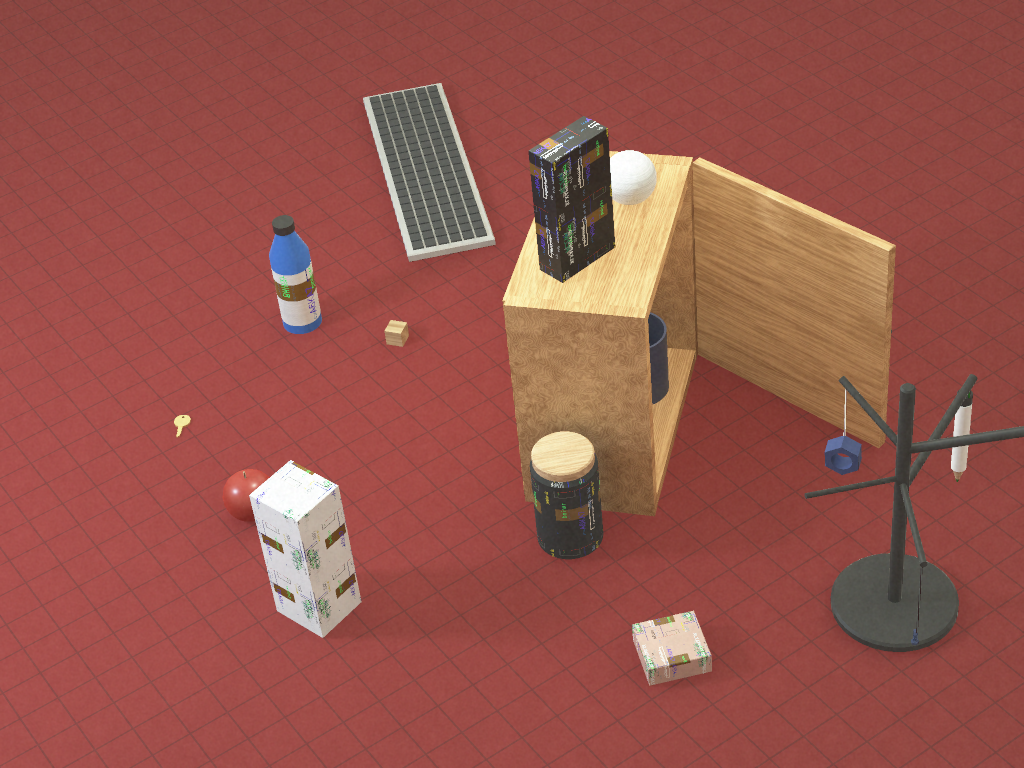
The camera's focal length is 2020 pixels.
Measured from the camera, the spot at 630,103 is 3.22m away.
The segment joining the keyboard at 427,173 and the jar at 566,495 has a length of 0.85m.
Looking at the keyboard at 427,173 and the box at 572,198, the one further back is the keyboard.
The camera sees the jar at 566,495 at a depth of 2.41m.
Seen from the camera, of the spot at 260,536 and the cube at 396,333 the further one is the cube at 396,333.
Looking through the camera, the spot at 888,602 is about 2.38m away.
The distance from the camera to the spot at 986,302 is 2.79m.
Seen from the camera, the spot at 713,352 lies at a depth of 2.73m.
